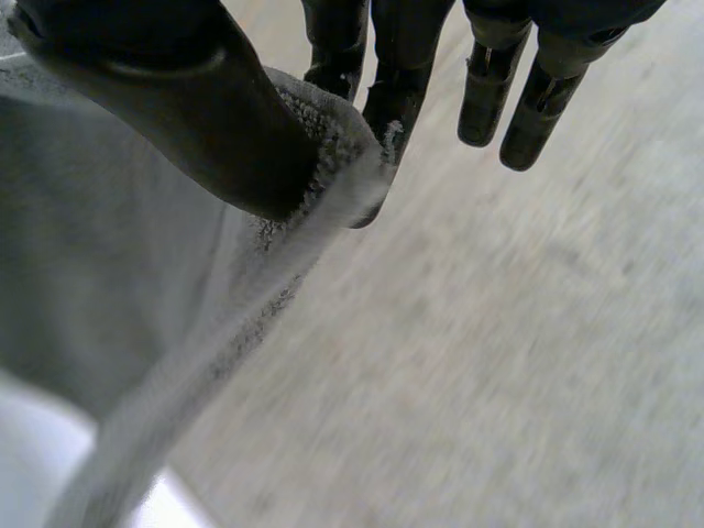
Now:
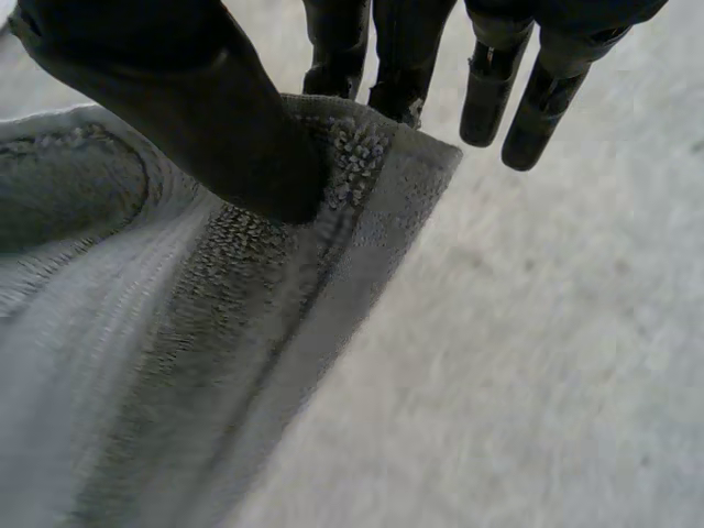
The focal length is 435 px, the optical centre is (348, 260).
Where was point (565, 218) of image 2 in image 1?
[673, 223]
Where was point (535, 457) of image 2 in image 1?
[615, 461]
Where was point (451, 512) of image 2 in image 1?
[521, 501]
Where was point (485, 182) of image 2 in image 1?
[588, 179]
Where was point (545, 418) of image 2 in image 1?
[630, 424]
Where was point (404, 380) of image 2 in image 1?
[485, 367]
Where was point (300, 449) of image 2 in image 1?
[376, 420]
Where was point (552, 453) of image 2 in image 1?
[635, 460]
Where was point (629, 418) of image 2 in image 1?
out of view
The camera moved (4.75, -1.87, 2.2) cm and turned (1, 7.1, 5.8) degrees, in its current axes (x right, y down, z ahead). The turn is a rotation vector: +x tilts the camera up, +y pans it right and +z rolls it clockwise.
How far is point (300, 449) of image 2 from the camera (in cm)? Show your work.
In image 1: (376, 420)
Lens distortion: small
Without the rotation = (376, 420) rotated by (-1, -7.1, -5.8) degrees = (339, 427)
Disparity in x = 339 − 300 = 39 px
Pixels from centre = 339 − 348 = -9 px
Depth = (focal length × move right − pixels from centre × move ahead) / disparity = (435 × 4.75 − (-9) × 2.2) / 39 = (2066.25 − (-19.8)) / 39 = 2086.05 / 39 = 53.5 cm
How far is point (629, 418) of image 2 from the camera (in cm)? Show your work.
In image 1: out of view, so can't triangulate
Depth ≈ 48.2 cm
